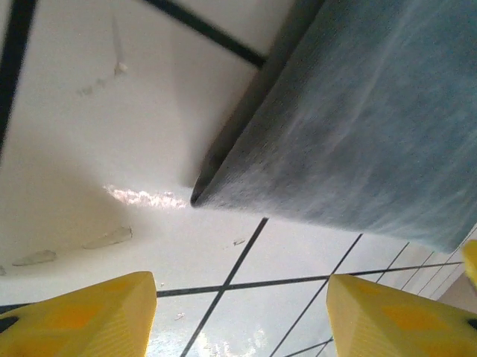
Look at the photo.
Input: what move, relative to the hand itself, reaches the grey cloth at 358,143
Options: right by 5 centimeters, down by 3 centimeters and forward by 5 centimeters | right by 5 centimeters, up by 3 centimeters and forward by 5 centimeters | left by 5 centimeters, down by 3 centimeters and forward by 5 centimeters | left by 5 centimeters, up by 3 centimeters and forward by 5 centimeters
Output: right by 5 centimeters, up by 3 centimeters and forward by 5 centimeters
